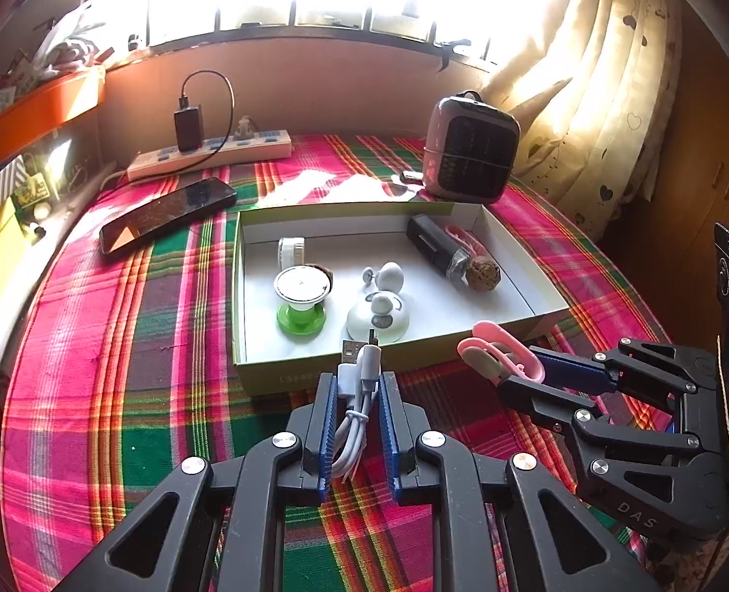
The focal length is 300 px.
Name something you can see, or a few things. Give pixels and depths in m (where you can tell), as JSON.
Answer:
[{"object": "green-based spool", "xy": [302, 297], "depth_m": 0.171}, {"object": "box", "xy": [516, 246], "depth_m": 0.252}, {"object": "coiled white USB cable", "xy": [358, 378]}, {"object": "walnut", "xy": [483, 274], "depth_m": 0.231}]

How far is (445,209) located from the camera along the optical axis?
0.929ft

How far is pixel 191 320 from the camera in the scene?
18.8 cm

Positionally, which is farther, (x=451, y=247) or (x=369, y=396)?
(x=451, y=247)

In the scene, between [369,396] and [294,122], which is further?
[294,122]

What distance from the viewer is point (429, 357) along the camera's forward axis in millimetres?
177

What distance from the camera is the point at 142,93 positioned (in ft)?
1.12

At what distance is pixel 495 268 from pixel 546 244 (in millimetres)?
178

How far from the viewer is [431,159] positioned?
0.33 metres

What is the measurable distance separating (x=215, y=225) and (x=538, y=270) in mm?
305

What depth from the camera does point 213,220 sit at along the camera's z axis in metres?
0.27

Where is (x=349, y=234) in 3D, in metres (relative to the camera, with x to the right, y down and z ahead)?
(-0.014, -0.057, 0.274)

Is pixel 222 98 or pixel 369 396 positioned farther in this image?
pixel 222 98

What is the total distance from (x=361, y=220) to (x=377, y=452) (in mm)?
194

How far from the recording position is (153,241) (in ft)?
0.78

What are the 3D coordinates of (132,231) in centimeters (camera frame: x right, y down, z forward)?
(-23.3, -6.8, 23.1)

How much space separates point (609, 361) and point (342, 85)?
58.5 cm

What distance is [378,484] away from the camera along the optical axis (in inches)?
5.33
